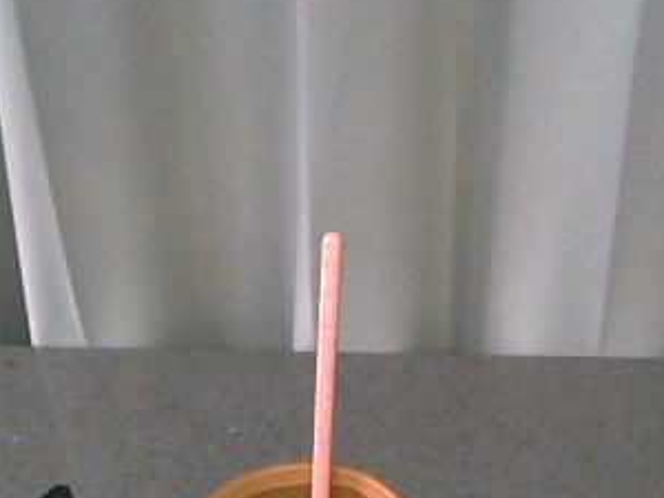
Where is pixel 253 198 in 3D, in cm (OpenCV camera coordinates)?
(-5.7, -3.6, 64.8)

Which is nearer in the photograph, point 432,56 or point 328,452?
point 328,452

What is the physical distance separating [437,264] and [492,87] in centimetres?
13.6

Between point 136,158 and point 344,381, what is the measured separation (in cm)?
21.4

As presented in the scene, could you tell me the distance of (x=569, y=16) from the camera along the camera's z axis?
54.3cm

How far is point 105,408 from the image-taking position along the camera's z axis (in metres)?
0.613

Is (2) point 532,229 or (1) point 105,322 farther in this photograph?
(1) point 105,322

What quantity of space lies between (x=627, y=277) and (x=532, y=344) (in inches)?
3.38

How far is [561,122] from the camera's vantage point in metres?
0.574

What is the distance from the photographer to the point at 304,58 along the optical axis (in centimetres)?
55.9

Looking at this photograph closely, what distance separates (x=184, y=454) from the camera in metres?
0.562

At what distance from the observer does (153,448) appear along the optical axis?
0.568 metres

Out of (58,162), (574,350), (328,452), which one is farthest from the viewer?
(574,350)

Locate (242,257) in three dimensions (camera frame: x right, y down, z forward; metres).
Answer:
(-0.068, 0.008, 0.673)

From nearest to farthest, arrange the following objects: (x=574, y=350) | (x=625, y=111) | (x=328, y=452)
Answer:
(x=328, y=452) → (x=625, y=111) → (x=574, y=350)

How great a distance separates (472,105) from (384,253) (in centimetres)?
12.0

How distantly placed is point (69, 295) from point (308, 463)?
1.209 feet

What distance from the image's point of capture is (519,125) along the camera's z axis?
58.5 cm

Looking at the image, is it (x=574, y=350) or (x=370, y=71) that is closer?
(x=370, y=71)

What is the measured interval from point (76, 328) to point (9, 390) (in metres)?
0.068

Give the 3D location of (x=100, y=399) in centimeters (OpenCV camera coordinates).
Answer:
(-16.4, 10.7, 62.2)

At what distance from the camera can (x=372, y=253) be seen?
0.632 meters

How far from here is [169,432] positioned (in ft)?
1.913
